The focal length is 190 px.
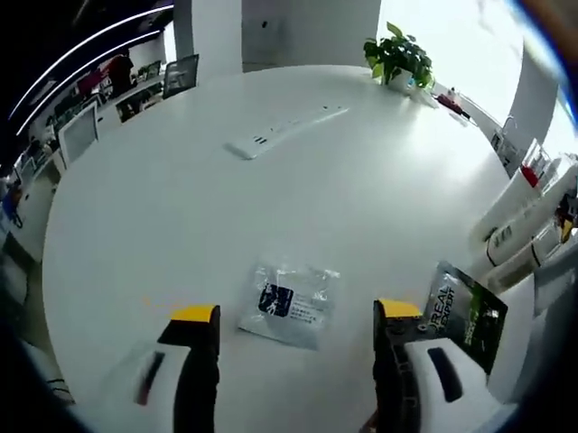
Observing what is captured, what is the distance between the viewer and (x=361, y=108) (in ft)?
1.270

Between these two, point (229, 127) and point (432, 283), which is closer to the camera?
point (432, 283)

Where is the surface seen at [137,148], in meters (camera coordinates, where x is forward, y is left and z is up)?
(0.270, 0.310, 0.138)

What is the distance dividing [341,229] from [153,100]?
2058 millimetres

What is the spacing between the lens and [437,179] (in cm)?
23.6

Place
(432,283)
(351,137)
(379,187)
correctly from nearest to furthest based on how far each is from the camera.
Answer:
(432,283)
(379,187)
(351,137)

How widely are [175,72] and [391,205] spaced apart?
81.45 inches

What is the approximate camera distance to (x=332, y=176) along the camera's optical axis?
0.218 m

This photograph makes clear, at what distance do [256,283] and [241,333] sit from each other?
0.134 feet

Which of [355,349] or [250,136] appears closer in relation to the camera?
[355,349]

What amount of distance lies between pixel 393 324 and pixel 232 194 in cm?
18.3

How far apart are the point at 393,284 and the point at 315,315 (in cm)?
7.2

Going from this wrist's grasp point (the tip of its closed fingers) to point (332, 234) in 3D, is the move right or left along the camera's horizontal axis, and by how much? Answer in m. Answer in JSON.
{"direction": "right", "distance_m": 0.039}

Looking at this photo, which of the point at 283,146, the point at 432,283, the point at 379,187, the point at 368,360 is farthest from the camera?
the point at 283,146

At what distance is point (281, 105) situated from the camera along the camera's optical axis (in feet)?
1.175

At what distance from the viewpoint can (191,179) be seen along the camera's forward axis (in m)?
0.210

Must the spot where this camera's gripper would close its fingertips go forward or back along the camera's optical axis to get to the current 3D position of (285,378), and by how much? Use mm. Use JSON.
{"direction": "back", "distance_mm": 29}

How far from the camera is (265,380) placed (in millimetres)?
94

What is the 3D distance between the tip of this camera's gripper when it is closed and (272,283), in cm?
2.0

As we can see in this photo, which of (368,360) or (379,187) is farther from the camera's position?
(379,187)

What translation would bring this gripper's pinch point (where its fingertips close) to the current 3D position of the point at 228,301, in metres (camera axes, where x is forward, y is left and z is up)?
(0.005, 0.046, -0.014)

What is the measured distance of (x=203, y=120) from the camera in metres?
0.319

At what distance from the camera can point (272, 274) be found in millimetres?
144

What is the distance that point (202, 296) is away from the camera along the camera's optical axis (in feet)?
0.425

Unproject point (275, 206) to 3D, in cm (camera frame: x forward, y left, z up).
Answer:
(18.7, 1.6, 1.1)

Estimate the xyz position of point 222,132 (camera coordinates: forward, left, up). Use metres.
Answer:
(0.282, 0.117, 0.142)

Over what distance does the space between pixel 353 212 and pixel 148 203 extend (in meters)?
0.238
